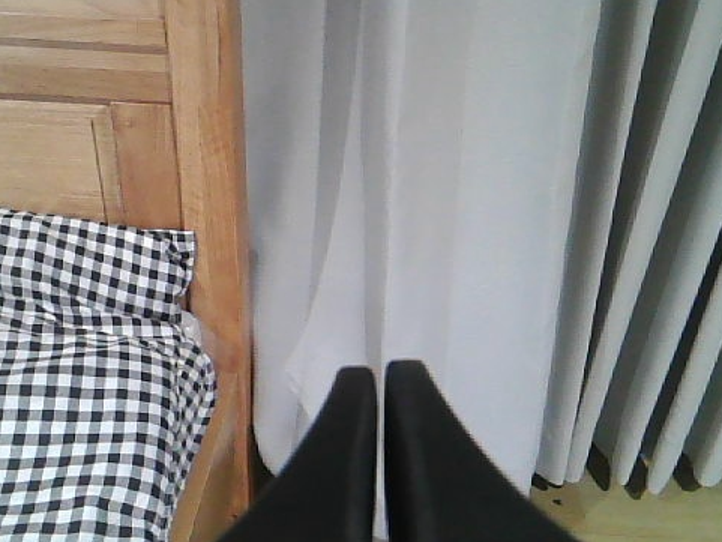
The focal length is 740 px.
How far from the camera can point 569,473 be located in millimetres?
1291

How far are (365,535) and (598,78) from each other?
0.95 metres

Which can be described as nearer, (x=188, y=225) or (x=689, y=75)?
(x=188, y=225)

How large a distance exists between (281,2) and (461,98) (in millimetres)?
235

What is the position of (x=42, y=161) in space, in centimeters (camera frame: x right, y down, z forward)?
(-34.3, -11.9, 81.2)

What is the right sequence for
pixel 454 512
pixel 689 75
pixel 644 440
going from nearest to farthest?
pixel 454 512 → pixel 689 75 → pixel 644 440

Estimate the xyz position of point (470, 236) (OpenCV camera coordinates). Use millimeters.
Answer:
(139, -43, 936)

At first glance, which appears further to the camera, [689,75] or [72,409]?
[689,75]

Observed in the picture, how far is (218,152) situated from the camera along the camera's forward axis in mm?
788

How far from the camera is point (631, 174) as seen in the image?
3.340 feet

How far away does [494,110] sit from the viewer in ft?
2.84

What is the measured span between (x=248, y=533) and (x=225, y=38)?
2.337 ft

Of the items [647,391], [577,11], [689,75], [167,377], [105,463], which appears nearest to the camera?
[105,463]

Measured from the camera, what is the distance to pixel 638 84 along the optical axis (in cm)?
96.7

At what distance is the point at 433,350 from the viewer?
997 mm

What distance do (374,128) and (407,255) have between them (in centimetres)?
16.3

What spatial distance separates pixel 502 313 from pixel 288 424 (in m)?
0.32

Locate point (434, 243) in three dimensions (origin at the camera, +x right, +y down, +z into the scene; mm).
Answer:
(92, -34, 927)

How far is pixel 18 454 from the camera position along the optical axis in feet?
2.12

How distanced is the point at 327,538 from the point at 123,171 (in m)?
0.80

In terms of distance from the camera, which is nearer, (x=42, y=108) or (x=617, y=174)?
(x=42, y=108)

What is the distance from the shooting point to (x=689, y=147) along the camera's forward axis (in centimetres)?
102.8

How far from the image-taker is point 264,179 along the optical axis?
918 mm
